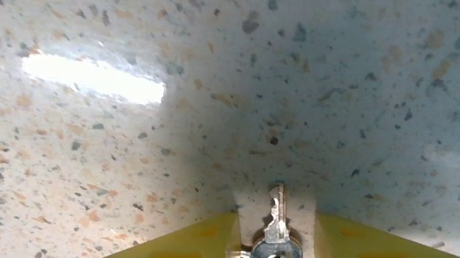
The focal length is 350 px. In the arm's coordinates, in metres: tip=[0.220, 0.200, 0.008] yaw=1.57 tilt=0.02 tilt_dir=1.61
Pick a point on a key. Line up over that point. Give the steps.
Key: at (278, 208)
Spot straight below the gripper: (277, 231)
Error right in the picture ≈ 0.000 m
Error up in the picture ≈ 0.009 m
Picture right, in the arm's axes = (cos(yaw), sin(yaw)) = (cos(1.57), sin(1.57)) = (0.001, 1.000)
Picture up, in the arm's axes = (-sin(yaw), cos(yaw)) = (-1.000, 0.001)
Move = error right * picture right + error up * picture up = 0.000 * (0.001, 1.000) + 0.009 * (-1.000, 0.001) = (-0.009, 0.000) m
New position = tip + move = (0.220, 0.200) + (-0.009, 0.000) = (0.211, 0.200) m
Length of the move = sqrt((-0.009)^2 + 0.000^2) = 0.009 m
Lined up before moving (within 0.02 m)? 0.009 < 0.02, so yes
